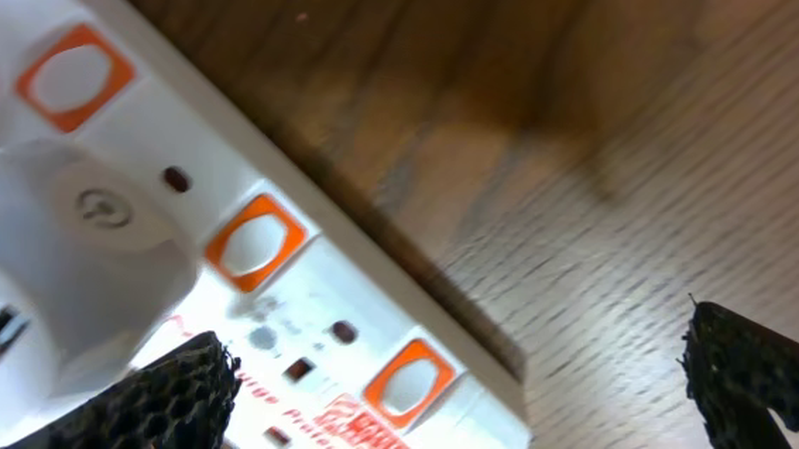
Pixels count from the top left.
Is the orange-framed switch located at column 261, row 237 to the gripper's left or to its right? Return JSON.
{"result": "left"}
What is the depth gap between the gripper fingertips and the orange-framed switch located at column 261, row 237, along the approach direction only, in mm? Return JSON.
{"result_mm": 23}
